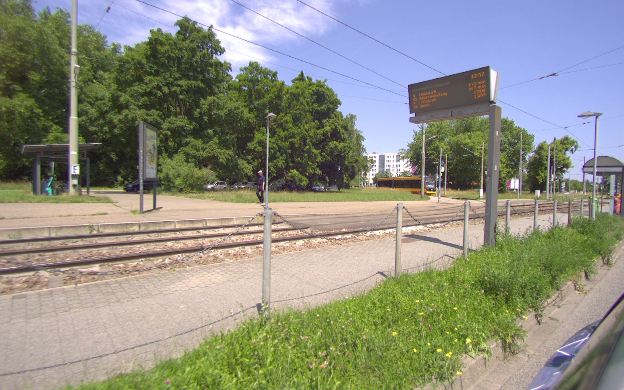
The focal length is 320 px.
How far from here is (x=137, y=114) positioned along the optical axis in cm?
2605

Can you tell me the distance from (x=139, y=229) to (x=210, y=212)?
11.1 feet

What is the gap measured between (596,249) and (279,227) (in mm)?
8338

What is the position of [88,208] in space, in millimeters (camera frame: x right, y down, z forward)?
(-8637, 654, 12703)

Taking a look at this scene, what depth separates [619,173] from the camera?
61.7 feet

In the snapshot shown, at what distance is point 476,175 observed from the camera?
244ft

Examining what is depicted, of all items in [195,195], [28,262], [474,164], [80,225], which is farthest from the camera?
[474,164]

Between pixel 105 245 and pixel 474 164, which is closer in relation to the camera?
pixel 105 245

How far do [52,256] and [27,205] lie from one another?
9.69 meters

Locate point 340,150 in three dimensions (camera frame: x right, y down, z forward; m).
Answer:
(4.60, -5.44, 45.31)

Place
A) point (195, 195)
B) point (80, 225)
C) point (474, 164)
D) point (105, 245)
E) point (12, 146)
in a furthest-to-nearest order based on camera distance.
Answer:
1. point (474, 164)
2. point (12, 146)
3. point (195, 195)
4. point (80, 225)
5. point (105, 245)

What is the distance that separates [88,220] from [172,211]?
3339 millimetres

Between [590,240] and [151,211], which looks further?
[151,211]

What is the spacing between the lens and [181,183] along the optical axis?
82.9ft

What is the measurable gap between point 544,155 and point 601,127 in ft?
229

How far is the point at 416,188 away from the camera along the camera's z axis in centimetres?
5968

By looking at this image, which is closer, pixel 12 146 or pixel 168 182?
pixel 168 182

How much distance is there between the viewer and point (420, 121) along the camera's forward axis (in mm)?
7063

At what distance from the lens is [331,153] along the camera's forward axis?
143 feet

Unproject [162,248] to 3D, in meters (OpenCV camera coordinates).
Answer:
(-3.19, 1.20, 7.06)

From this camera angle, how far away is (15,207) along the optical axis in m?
12.0

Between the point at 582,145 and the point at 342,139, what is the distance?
59324 mm

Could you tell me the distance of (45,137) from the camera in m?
36.1
